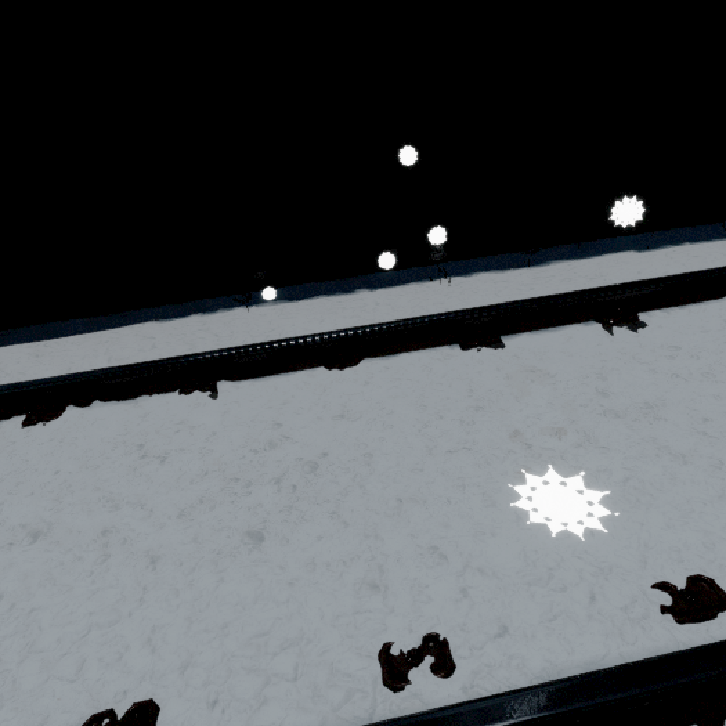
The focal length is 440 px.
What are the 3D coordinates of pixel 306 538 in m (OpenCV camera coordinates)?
(-0.22, 0.69, 1.70)

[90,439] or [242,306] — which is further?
[242,306]

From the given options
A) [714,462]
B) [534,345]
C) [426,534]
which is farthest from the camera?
[534,345]

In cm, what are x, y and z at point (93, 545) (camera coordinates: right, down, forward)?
(-109, 74, 177)

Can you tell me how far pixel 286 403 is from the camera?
99.6 inches

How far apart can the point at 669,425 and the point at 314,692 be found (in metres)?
1.90

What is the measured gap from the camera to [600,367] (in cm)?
248

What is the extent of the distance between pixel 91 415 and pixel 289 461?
1342 millimetres

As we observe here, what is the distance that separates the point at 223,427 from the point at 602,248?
13.2 ft

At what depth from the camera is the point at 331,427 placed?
2.28 m

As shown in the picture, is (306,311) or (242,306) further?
(242,306)

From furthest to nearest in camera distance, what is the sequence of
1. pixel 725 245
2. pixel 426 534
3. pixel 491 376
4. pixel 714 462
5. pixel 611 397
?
1. pixel 725 245
2. pixel 491 376
3. pixel 611 397
4. pixel 714 462
5. pixel 426 534

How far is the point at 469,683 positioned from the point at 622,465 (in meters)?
1.13

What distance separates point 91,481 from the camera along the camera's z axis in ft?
6.96

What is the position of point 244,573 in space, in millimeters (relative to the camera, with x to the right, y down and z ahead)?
(-433, 768, 1589)

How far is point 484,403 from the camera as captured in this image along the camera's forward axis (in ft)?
7.75

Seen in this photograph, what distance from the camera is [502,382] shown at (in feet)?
8.10

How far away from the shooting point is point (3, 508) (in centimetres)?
203

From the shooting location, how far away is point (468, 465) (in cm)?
196

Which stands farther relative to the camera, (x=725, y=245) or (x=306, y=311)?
(x=725, y=245)

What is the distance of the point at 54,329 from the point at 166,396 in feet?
8.01

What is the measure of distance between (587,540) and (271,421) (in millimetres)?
1565

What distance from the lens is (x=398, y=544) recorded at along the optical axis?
5.39 ft
